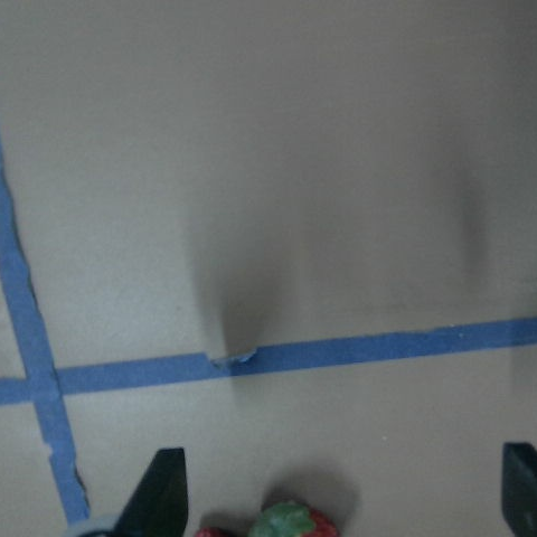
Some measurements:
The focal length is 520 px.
In the end effector's own frame, reaching the strawberry near (289, 519) takes a move of 1.6 centimeters left, 2.3 centimeters down and 0.5 centimeters forward.
